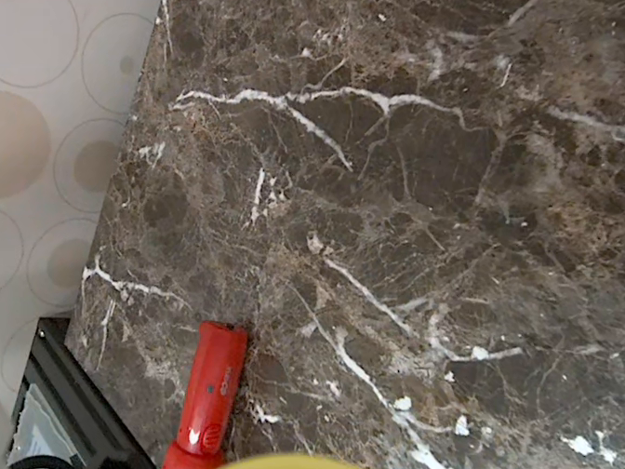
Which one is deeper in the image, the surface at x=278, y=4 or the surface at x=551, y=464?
The surface at x=278, y=4.
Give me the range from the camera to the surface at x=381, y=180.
0.406 meters.
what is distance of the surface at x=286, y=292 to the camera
0.453 meters.
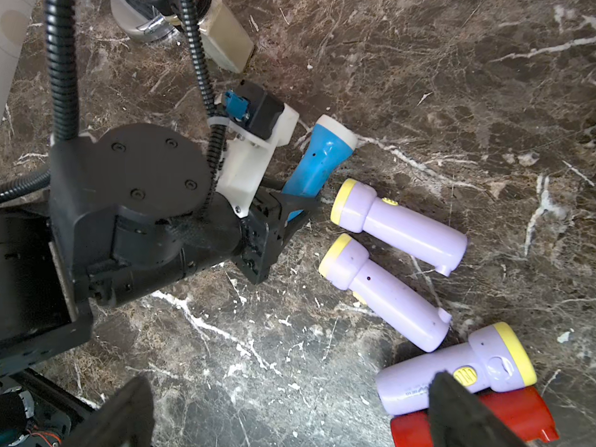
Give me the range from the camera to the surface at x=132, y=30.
0.446 meters.
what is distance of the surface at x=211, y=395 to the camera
0.369 meters.
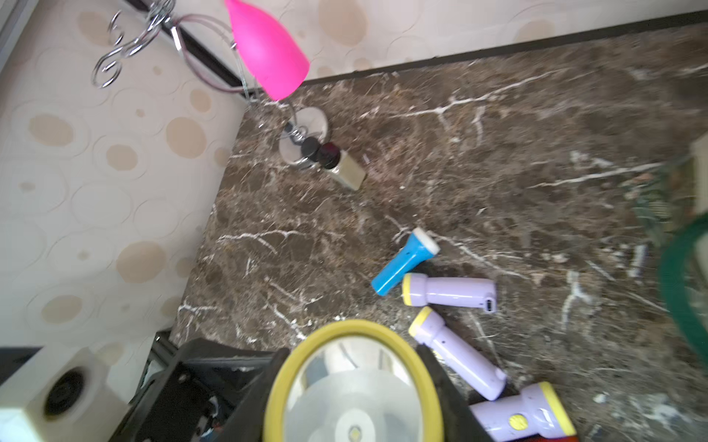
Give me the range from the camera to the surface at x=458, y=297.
0.335 meters.
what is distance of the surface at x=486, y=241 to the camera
0.367 meters.
